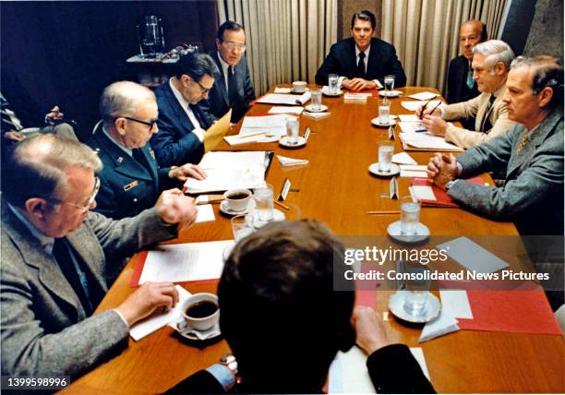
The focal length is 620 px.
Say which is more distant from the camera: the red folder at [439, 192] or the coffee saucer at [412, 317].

red folder

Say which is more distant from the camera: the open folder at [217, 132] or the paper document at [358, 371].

open folder

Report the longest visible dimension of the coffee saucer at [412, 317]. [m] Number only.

0.14

